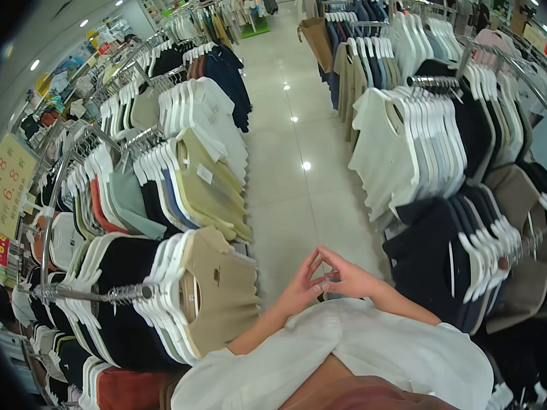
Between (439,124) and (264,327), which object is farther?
(439,124)

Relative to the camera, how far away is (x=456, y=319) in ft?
1.08

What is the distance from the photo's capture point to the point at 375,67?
0.71m

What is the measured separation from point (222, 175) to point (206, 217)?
400 millimetres

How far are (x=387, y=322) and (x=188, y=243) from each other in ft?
1.89

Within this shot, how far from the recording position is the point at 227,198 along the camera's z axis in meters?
1.07

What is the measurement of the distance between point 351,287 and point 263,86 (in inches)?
97.54

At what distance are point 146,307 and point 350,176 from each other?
4.976ft

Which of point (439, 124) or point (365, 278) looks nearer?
point (365, 278)

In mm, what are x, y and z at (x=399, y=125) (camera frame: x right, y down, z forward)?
(419, -273, 582)

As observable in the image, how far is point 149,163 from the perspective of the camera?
2.271 ft

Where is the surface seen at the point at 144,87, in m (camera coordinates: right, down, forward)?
(-0.717, -0.635, 0.853)

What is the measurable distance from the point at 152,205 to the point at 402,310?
0.84 meters

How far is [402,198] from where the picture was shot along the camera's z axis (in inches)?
25.18

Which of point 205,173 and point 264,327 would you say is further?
point 205,173

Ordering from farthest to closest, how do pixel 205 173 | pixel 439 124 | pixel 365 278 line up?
pixel 205 173
pixel 439 124
pixel 365 278

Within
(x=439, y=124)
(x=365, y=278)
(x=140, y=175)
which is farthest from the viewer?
(x=140, y=175)

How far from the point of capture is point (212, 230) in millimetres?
749

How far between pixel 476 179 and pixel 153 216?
1.17m

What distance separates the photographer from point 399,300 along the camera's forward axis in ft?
1.14

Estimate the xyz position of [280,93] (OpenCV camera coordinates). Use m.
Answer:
(0.054, -1.198, 2.040)

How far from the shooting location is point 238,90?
1.44m

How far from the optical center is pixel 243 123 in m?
1.59
